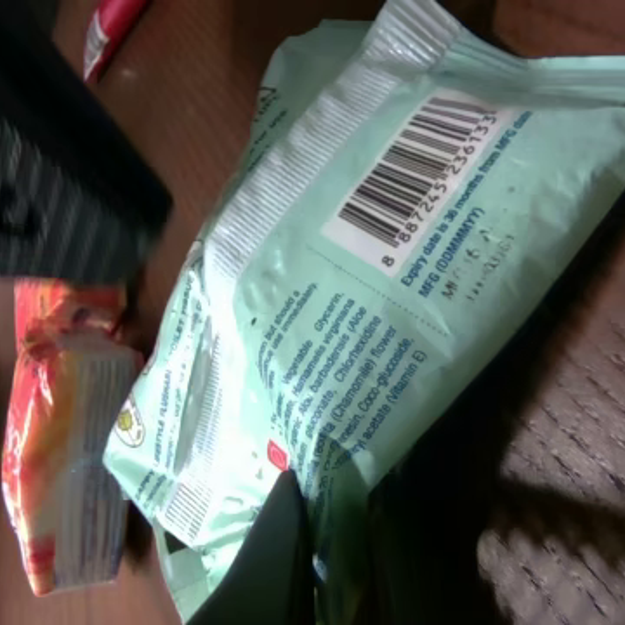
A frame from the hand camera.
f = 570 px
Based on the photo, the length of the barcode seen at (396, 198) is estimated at 2.7 centimeters.
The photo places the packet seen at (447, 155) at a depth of 7.4 centimeters.
